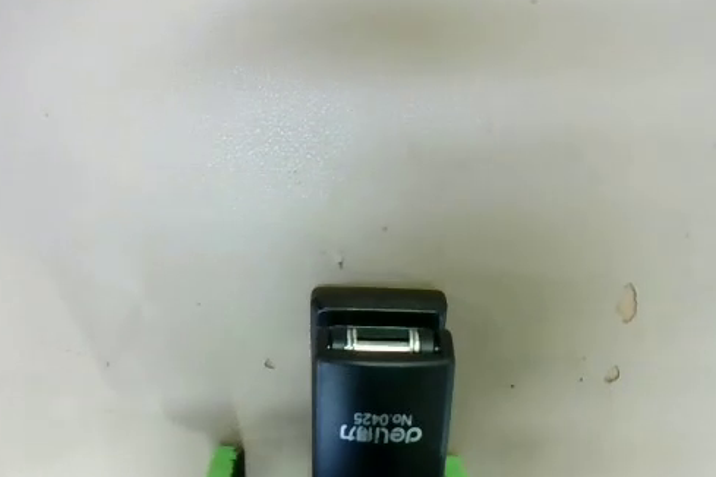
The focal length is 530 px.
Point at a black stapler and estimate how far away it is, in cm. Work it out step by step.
Pixel: (377, 464)
Edge pixels: (313, 466), (446, 466)
Size in the image = 446 − 313 = 133 px
True size ≈ 2.8 cm
Depth = focal length × true size ÷ size in the image = 530 × 2.8 ÷ 133 = 11.2 cm
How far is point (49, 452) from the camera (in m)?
0.149
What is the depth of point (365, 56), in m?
0.092
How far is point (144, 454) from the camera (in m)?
0.146
